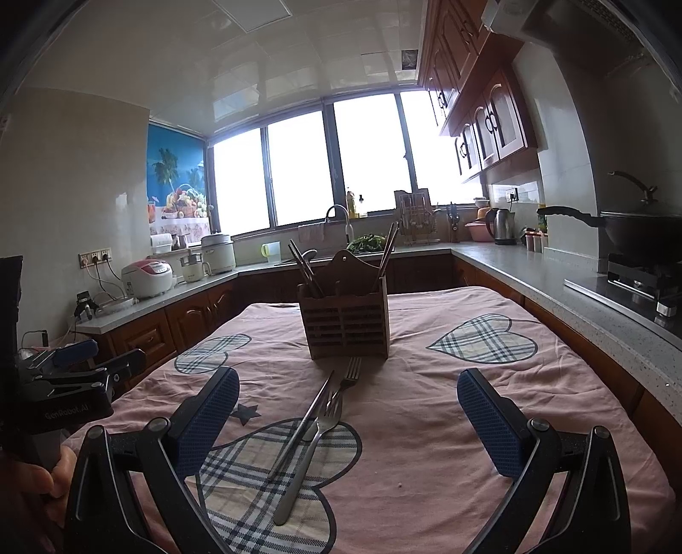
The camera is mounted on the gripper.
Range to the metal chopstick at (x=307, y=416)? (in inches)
11.8 inches.

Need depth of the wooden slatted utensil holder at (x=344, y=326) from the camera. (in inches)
17.4 inches.

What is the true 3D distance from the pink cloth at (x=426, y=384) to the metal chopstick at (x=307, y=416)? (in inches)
6.6 inches.

